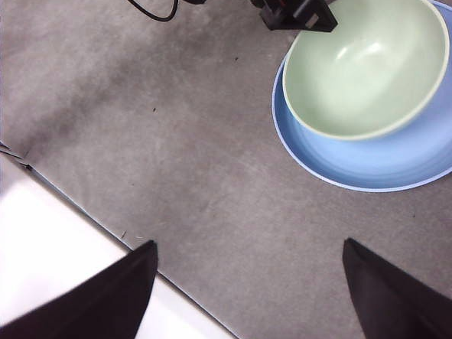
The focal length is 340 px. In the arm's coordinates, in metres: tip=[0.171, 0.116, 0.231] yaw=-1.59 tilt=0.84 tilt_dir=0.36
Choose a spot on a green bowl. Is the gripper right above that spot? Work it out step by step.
Green bowl: pixel (359, 80)
Where the gripper would land: (340, 287)
Gap right in the picture: about 0.038 m
Gap up in the picture: about 0.198 m
Picture right, in the arm's axes = (cos(yaw), sin(yaw)) = (cos(-1.59), sin(-1.59)) = (-0.019, -1.000)
Picture up, in the arm's axes = (-sin(yaw), cos(yaw)) = (1.000, -0.019)
Move = gap right * picture right + gap up * picture up = 0.038 * (-0.019, -1.000) + 0.198 * (1.000, -0.019) = (0.197, -0.042) m
Target = tip + move = (0.171, 0.116) + (0.197, -0.042) = (0.368, 0.074) m
Length of the move = sqrt(0.197^2 + (-0.042)^2) = 0.201 m
Lined up (within 0.02 m)? 0.201 >= 0.02, so no
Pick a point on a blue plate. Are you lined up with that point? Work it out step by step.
Blue plate: pixel (406, 159)
Where the gripper would land: (340, 287)
Gap right in the picture: about 0.070 m
Gap up in the picture: about 0.110 m
Picture right, in the arm's axes = (cos(yaw), sin(yaw)) = (cos(-1.59), sin(-1.59)) = (-0.019, -1.000)
Picture up, in the arm's axes = (-sin(yaw), cos(yaw)) = (1.000, -0.019)
Move = gap right * picture right + gap up * picture up = 0.070 * (-0.019, -1.000) + 0.110 * (1.000, -0.019) = (0.109, -0.072) m
Target = tip + move = (0.171, 0.116) + (0.109, -0.072) = (0.280, 0.044) m
Length of the move = sqrt(0.109^2 + (-0.072)^2) = 0.131 m
Lined up (within 0.02 m)? 0.131 >= 0.02, so no
